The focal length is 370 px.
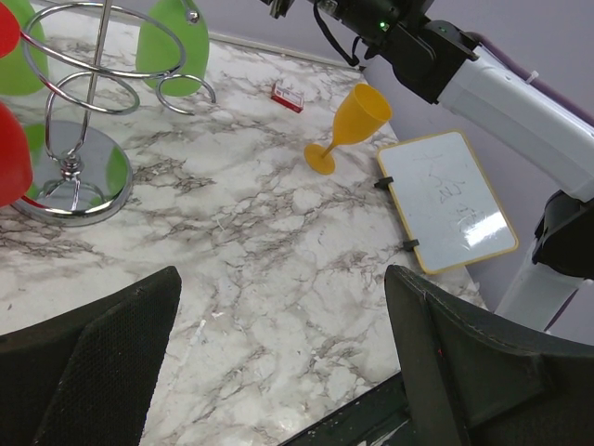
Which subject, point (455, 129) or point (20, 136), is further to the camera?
point (455, 129)

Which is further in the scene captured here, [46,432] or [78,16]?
[78,16]

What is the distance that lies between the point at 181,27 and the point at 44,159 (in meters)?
0.223

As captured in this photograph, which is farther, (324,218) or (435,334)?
(324,218)

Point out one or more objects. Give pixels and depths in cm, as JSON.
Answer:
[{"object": "small red box", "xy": [289, 96], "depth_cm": 76.1}]

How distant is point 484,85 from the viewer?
340mm

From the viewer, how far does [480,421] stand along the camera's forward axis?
2.93 inches

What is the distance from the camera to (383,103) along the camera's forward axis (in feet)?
2.116

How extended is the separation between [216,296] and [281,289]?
0.103m

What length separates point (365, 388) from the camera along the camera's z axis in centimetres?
54.9

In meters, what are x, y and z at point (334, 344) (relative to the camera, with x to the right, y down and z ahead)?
(0.052, 0.177, 0.554)

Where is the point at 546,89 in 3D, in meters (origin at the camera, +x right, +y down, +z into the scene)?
(0.234, -0.132, 0.343)

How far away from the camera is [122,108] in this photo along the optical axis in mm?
542

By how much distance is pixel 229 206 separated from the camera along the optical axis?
0.565m

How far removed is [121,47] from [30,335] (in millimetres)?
651

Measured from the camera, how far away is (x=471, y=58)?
0.335 meters

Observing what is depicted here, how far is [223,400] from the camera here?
434mm

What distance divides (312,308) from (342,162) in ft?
1.130
